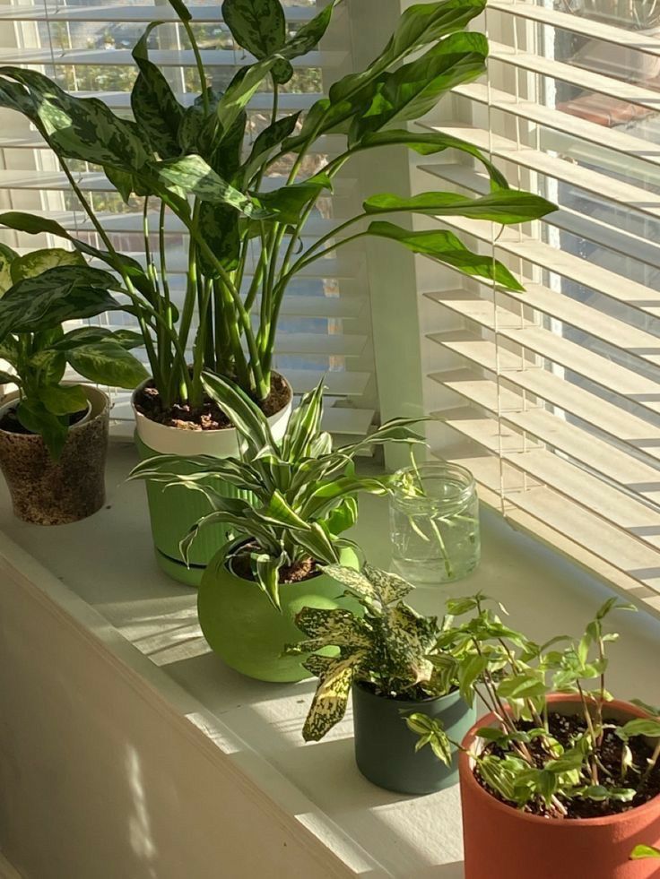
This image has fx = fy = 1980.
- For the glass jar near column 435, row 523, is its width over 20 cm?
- No.
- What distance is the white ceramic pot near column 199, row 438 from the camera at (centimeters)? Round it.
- 186 cm.
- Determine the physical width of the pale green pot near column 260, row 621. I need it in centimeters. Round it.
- 14 cm.
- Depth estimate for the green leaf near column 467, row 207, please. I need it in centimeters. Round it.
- 168 cm.
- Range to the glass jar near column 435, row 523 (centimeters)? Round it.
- 190 cm.
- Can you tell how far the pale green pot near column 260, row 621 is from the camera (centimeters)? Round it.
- 176 cm.
